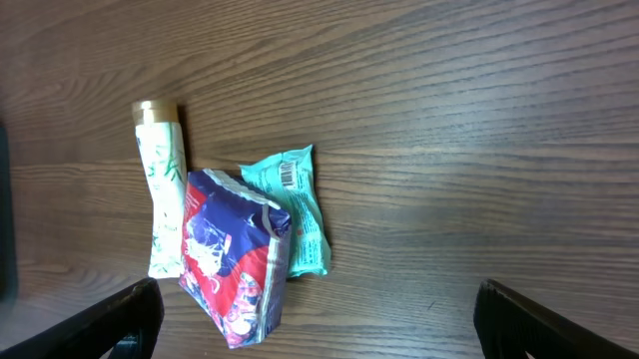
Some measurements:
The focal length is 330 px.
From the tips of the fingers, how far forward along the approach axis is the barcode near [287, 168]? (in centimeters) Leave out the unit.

21.4

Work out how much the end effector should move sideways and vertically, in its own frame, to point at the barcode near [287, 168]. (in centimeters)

3.0 to the left, then 4.9 down

